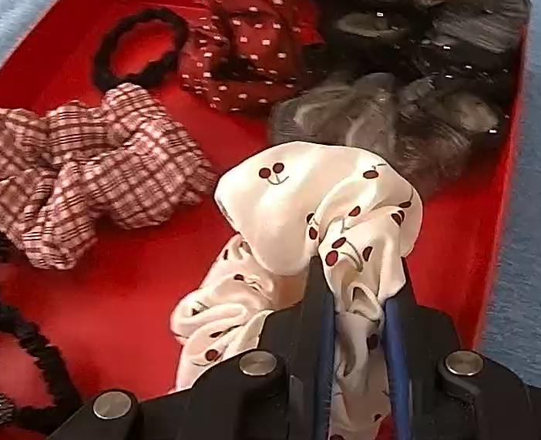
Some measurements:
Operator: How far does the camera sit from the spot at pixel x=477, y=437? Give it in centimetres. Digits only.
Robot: 6.4
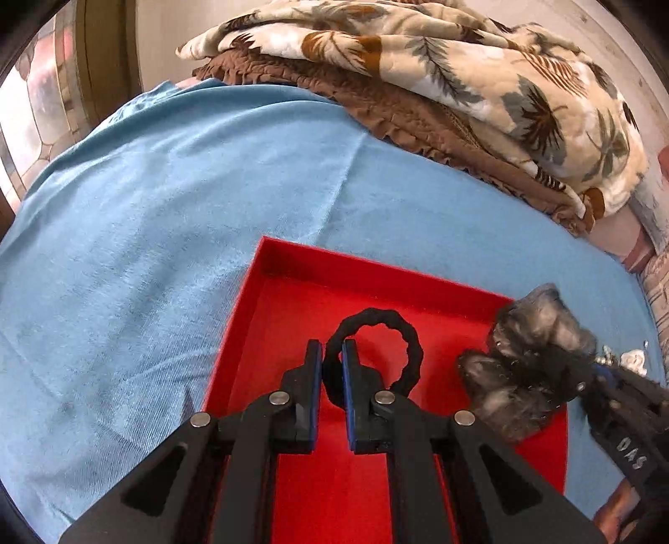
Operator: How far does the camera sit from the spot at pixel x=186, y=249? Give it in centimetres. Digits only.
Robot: 16.8
